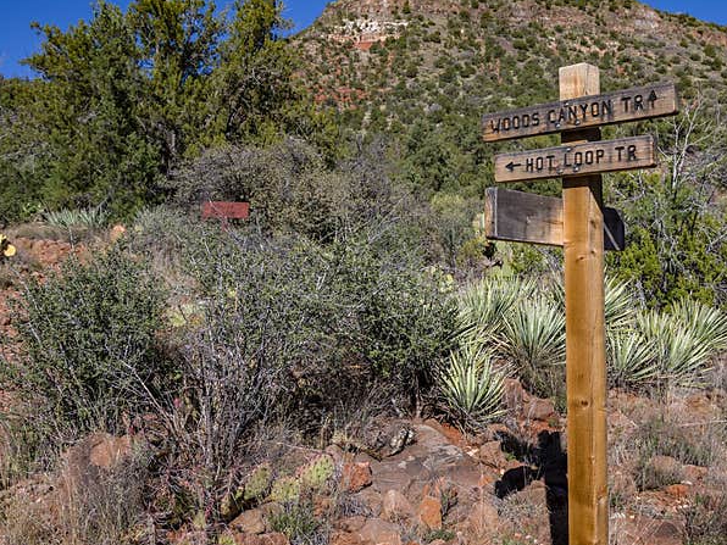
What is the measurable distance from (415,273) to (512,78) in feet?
104

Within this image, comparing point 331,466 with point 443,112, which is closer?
point 331,466

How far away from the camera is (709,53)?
1548 inches

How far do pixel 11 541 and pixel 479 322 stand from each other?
14.8 ft

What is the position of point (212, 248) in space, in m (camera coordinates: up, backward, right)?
(0.23, -6.85, -1.43)

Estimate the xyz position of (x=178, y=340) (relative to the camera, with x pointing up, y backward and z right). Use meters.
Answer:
(-0.55, -5.70, -1.47)

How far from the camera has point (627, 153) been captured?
10.4 ft

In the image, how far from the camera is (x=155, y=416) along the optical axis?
5131mm

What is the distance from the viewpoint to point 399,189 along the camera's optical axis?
1378 centimetres

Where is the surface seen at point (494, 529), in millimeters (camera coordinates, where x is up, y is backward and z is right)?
(-1514, -3976, 770)

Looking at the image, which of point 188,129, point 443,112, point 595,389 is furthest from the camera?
point 443,112

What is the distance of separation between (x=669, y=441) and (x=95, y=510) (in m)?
3.93

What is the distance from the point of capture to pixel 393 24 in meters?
46.0

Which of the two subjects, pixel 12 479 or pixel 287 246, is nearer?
pixel 12 479

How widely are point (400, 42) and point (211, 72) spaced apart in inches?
1094

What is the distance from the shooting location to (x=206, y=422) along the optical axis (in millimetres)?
4211

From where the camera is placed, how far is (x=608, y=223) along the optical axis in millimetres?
3618

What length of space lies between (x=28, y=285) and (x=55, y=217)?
27.1ft

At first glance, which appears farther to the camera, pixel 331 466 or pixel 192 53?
pixel 192 53

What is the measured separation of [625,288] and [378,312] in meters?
3.79

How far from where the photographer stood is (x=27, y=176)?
15773 millimetres

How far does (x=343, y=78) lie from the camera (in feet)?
128

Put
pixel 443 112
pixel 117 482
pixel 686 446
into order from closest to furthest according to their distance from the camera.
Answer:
pixel 117 482 < pixel 686 446 < pixel 443 112
